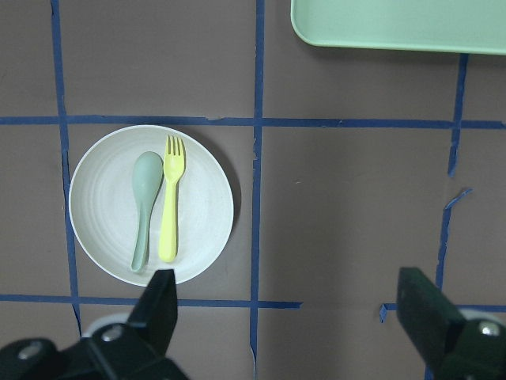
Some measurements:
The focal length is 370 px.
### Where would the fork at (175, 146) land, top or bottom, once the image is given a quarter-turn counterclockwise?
bottom

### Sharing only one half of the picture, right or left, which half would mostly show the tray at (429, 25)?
right

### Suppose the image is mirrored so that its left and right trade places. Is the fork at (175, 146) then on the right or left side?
right

